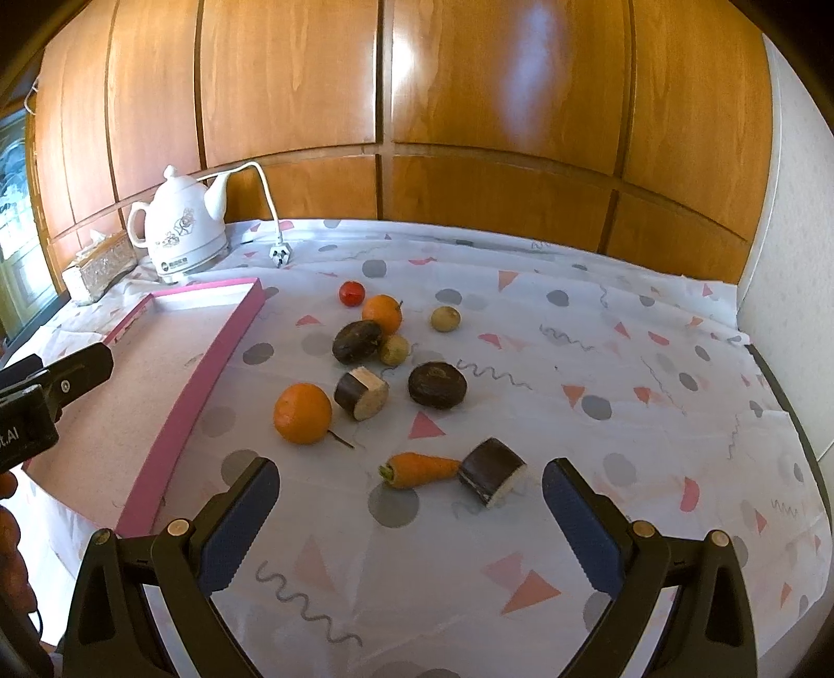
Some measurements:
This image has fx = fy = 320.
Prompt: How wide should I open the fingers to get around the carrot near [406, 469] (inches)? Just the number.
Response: 0.8

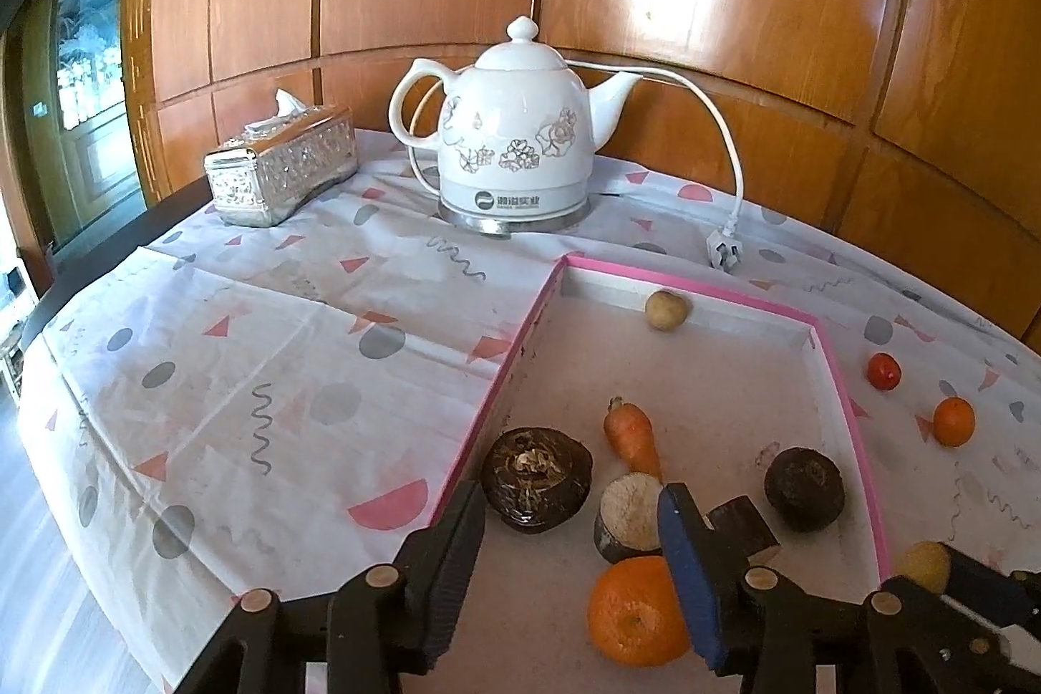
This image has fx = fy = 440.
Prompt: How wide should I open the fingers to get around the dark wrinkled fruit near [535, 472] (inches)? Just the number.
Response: 1.7

